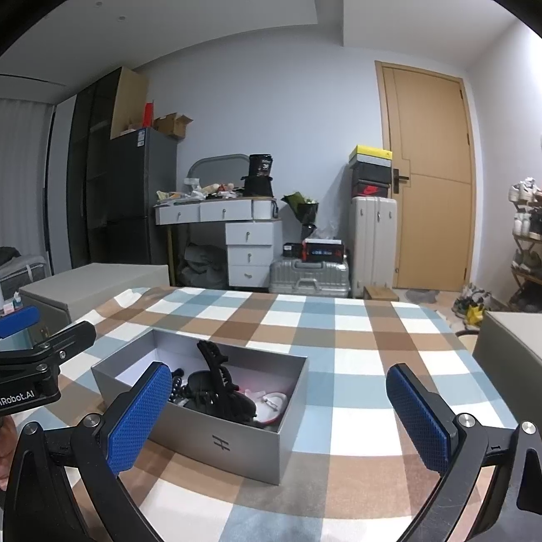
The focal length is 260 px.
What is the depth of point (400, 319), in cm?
45.1
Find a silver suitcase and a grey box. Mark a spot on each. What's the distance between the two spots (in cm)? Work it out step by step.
Silver suitcase: at (292, 275), depth ~ 150.5 cm
Grey box: at (251, 452), depth ~ 14.5 cm
Gap in the image plane ~ 21.1 cm
Depth gap = 150.5 - 14.5 = 136.0 cm
Straight-line distance = sqrt(gap in the image plane**2 + depth gap**2) = sqrt(21.1**2 + 136.0**2) = 137.6 cm
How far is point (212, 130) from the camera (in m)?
1.97
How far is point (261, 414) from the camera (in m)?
0.22
